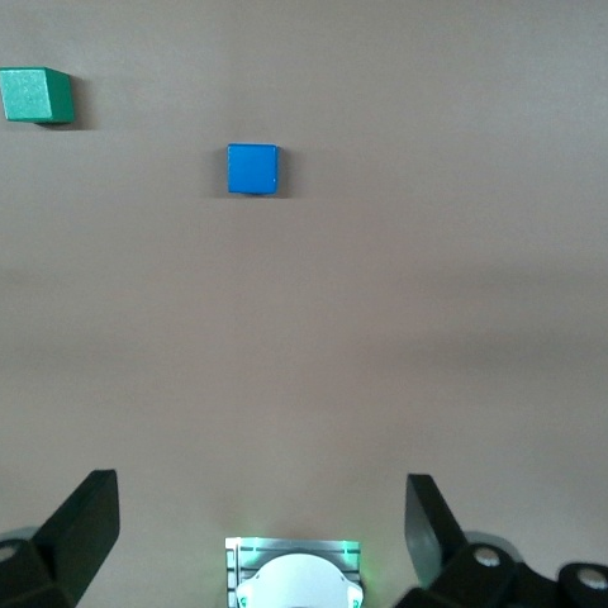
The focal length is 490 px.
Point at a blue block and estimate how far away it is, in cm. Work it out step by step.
Position in the image: (252, 169)
Endpoints: (227, 169), (279, 169)
Size in pixels = 279 - 227 = 52 px
Real size ~ 5.4 cm
Distance = focal length * real size / size in pixels = 490 * 5.4 / 52 = 50.9 cm
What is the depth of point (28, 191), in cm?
56.7
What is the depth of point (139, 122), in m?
0.54
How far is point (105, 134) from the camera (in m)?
0.55
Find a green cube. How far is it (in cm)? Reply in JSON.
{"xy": [36, 95], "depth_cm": 48.9}
